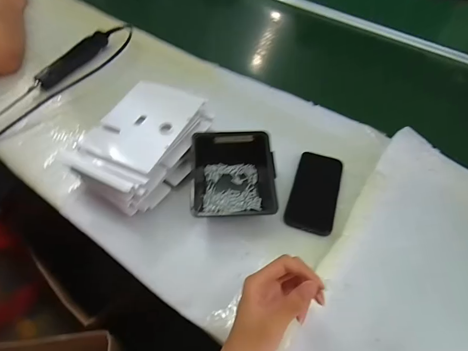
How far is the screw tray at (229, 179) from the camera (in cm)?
47.5
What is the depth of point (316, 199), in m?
0.488
